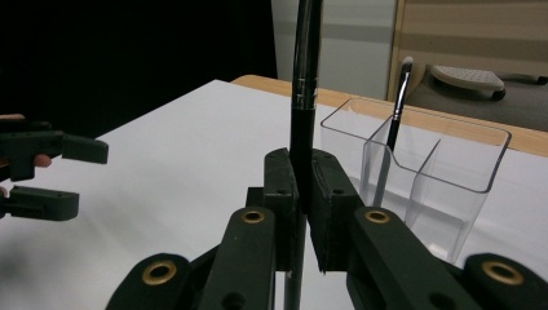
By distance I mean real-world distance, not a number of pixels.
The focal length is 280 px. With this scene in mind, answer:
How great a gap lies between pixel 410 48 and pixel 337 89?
1.412 feet

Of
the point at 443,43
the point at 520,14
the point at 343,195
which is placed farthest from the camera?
the point at 443,43

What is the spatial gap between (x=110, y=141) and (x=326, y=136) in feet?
1.304

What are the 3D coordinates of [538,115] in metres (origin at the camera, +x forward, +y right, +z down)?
(1.383, 1.311, -0.194)

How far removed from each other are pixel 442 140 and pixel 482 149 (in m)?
0.029

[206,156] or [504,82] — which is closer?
[206,156]

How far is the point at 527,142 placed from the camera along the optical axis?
37.0 cm

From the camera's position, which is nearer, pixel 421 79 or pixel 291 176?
pixel 291 176

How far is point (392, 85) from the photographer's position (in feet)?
4.729

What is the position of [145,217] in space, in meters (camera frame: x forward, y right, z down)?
(0.320, -0.146, 0.072)

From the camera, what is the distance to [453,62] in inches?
49.32

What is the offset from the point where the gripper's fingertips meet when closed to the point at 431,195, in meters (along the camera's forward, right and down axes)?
(0.092, 0.107, 0.024)

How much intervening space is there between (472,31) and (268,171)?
1438mm

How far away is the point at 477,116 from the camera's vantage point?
1.443 meters

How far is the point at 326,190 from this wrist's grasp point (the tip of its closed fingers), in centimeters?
3.5

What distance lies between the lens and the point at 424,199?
210 millimetres

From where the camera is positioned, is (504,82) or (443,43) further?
(504,82)

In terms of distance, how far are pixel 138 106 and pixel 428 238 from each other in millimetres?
1319

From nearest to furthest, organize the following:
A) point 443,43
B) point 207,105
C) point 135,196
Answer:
1. point 135,196
2. point 207,105
3. point 443,43

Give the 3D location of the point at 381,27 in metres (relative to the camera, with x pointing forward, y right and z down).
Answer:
(1.325, 0.514, -0.602)

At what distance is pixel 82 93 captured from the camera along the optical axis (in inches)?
42.96

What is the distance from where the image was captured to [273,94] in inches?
21.51

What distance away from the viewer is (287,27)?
1594mm

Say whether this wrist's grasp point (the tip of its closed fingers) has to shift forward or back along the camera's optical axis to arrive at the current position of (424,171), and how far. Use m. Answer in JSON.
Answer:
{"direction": "forward", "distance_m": 0.107}

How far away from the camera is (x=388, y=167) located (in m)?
0.216

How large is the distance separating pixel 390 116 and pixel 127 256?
0.936 feet

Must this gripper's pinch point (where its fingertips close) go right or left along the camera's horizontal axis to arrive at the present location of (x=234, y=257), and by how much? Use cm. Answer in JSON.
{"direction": "left", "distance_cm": 1.7}
